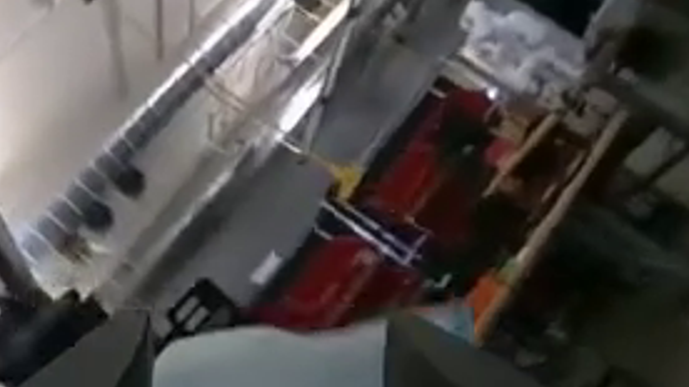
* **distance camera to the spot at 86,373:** 0.080 metres
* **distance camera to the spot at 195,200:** 5.666 metres
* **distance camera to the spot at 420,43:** 6.155 metres
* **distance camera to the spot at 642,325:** 4.321 metres
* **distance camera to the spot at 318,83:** 6.049 metres
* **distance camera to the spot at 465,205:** 5.002 metres
